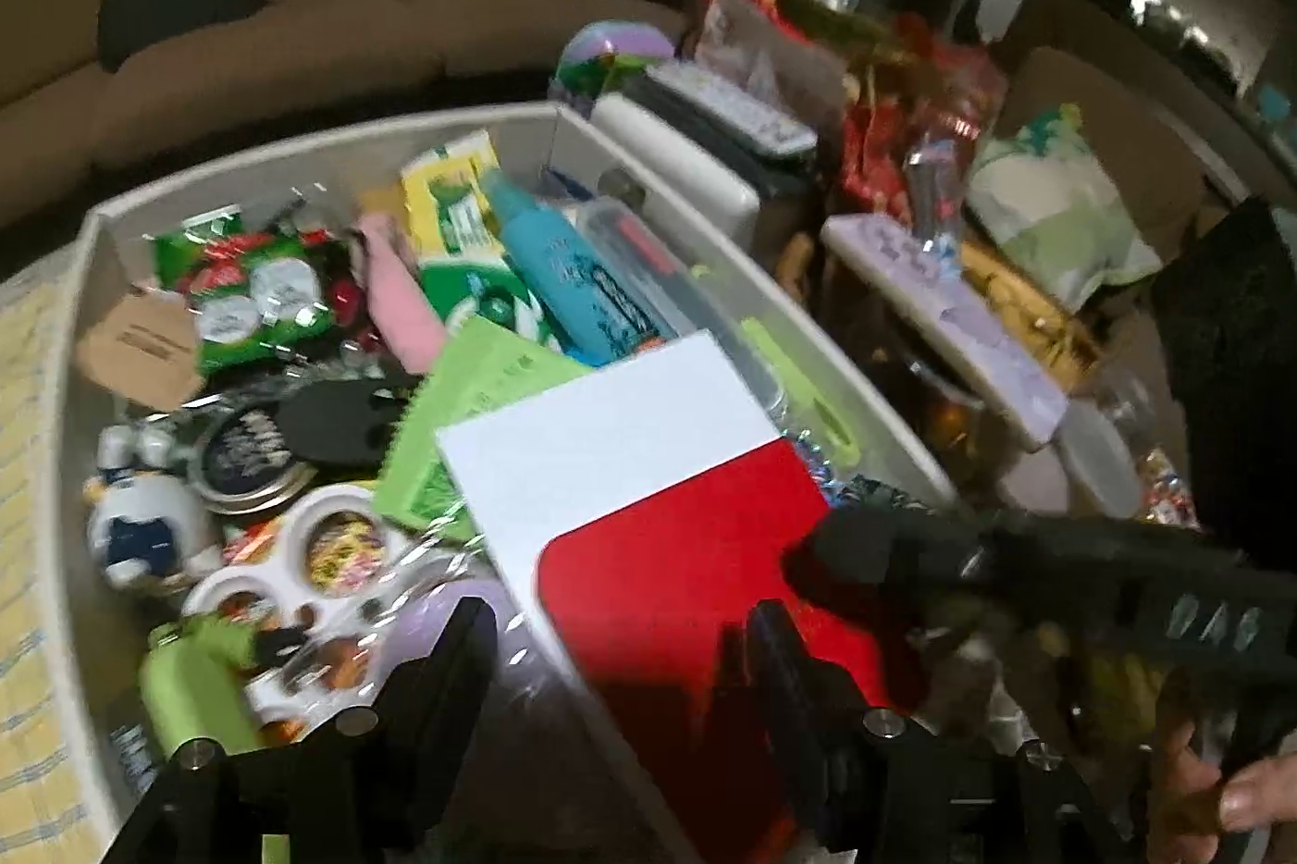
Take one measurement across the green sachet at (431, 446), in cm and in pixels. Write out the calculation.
Actual span ≈ 7.1 cm
Edge pixels: (375, 505), (532, 342)
Span in pixels = sqrt((532 - 375)^2 + (505 - 342)^2) = 226 px
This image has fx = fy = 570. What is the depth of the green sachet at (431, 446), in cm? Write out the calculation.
Depth = focal length * actual span / span in pixels = 570 * 7.1 / 226 = 17.9 cm
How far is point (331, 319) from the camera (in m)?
0.22
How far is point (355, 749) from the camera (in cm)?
6.4
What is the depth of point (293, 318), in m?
0.21
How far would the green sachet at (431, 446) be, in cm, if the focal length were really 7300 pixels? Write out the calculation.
Depth = focal length * actual span / span in pixels = 7300 * 7.1 / 226 = 229.3 cm
